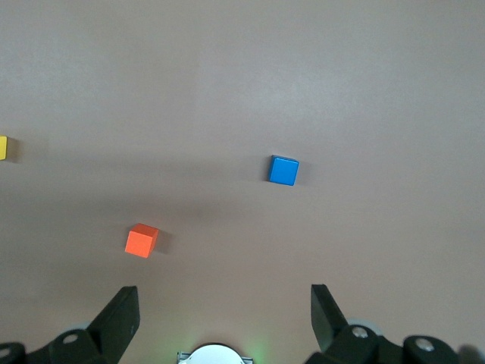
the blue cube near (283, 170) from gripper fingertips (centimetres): 43.8
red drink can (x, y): no red drink can in view
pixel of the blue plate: blue plate not found
